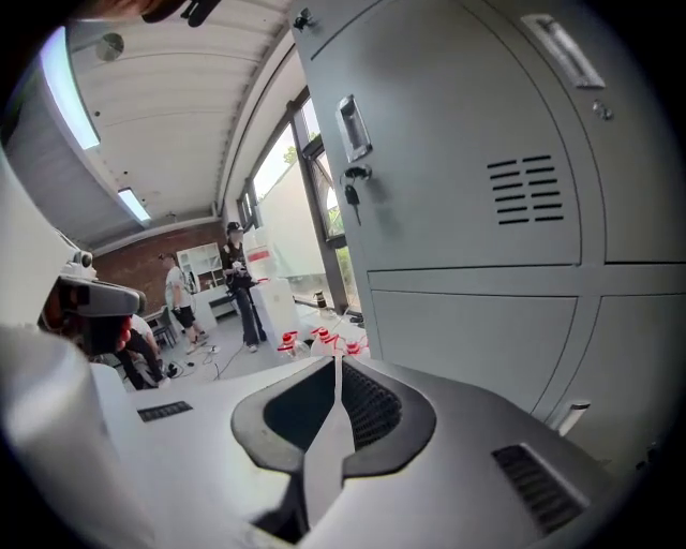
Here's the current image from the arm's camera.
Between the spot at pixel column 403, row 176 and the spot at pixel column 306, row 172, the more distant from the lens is the spot at pixel column 306, row 172.
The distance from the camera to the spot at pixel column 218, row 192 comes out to 2.73 metres.
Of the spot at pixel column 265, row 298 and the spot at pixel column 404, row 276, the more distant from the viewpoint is the spot at pixel column 265, row 298.
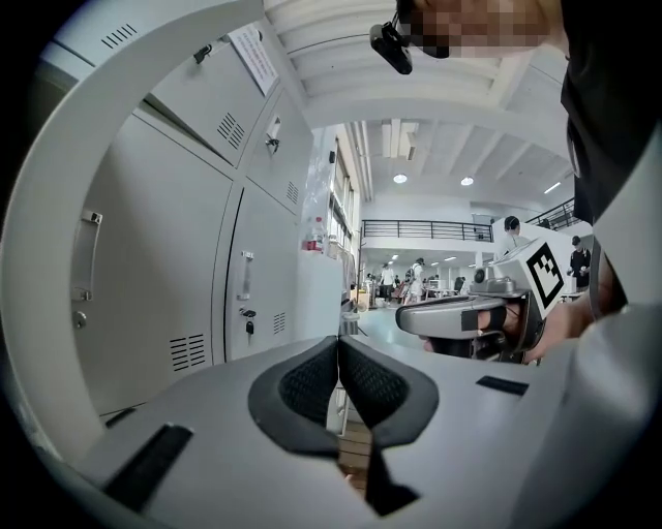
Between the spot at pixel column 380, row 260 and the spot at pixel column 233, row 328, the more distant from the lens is the spot at pixel column 380, row 260.
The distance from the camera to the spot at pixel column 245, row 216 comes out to 0.33 metres.
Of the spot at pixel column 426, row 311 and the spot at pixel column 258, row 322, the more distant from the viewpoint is the spot at pixel column 258, row 322.
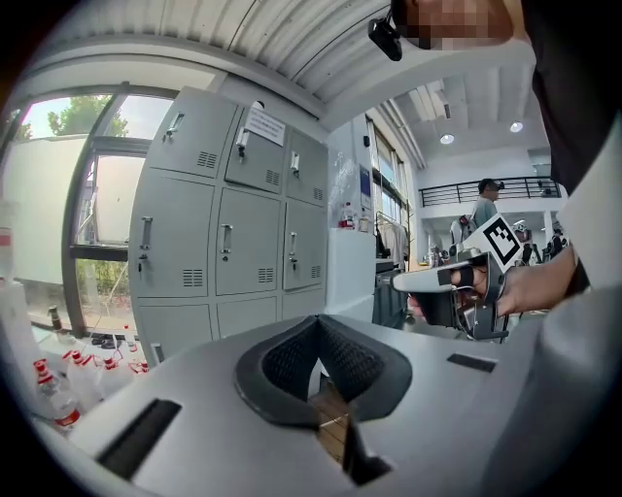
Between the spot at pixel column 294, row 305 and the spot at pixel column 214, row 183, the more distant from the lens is the spot at pixel column 294, row 305.
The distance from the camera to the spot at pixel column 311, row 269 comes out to 0.79 metres.
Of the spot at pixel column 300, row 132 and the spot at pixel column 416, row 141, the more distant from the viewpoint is the spot at pixel column 416, row 141.
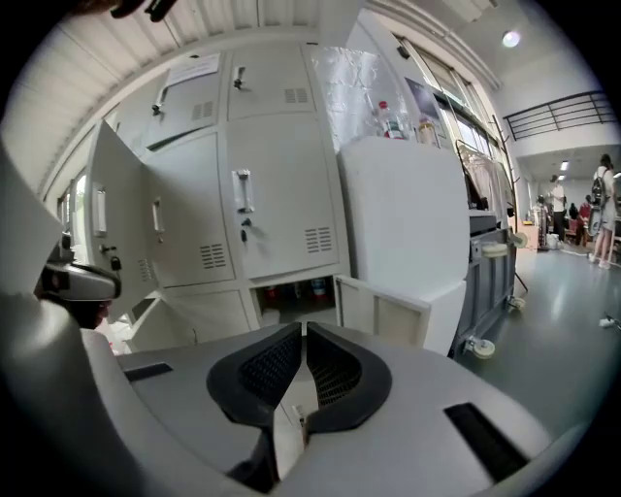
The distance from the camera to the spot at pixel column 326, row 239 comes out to 0.39 metres.
